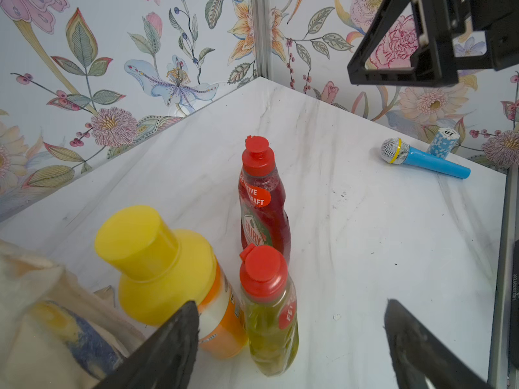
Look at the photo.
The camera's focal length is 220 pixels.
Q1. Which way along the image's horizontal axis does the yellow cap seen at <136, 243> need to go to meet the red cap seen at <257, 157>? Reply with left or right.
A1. right

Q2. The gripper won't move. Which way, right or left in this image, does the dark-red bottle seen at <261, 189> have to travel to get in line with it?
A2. right

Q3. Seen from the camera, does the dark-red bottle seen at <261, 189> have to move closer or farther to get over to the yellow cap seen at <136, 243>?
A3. closer

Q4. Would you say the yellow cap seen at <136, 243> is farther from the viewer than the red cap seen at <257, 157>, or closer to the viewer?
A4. closer

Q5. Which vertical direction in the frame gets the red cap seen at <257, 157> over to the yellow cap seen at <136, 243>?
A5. down

